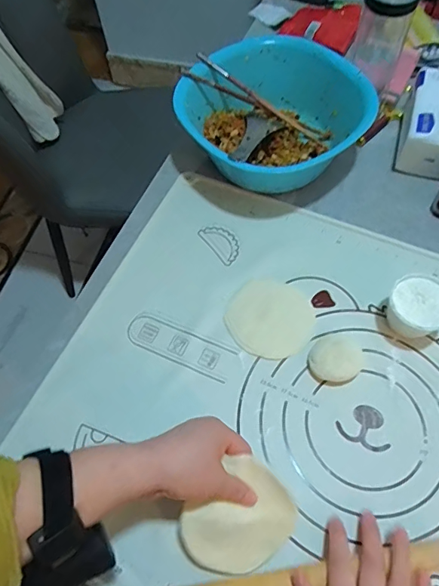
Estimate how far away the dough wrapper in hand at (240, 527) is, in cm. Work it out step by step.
Opposite edges: (273, 474), (200, 567)
Physical size ≈ 11.0 cm
Apparent size = √((273 - 200)² + (567 - 474)²) = 118 px
Focal length ≈ 450 px
Depth = focal length × physical size / apparent size = 450 × 11.0 / 118 = 41.9 cm
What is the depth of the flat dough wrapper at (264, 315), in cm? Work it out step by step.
Opposite edges: (224, 320), (315, 320)
Physical size ≈ 11.1 cm
Apparent size = 315 - 224 = 91 px
Depth = focal length × physical size / apparent size = 450 × 11.1 / 91 = 54.9 cm
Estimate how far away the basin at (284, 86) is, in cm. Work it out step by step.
Opposite edges: (217, 169), (348, 61)
Physical size ≈ 23.9 cm
Apparent size = √((348 - 217)² + (169 - 61)²) = 170 px
Depth = focal length × physical size / apparent size = 450 × 23.9 / 170 = 63.3 cm
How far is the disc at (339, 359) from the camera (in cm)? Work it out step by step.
Opposite edges: (307, 359), (364, 359)
Physical size ≈ 6.4 cm
Apparent size = 364 - 307 = 57 px
Depth = focal length × physical size / apparent size = 450 × 6.4 / 57 = 50.5 cm
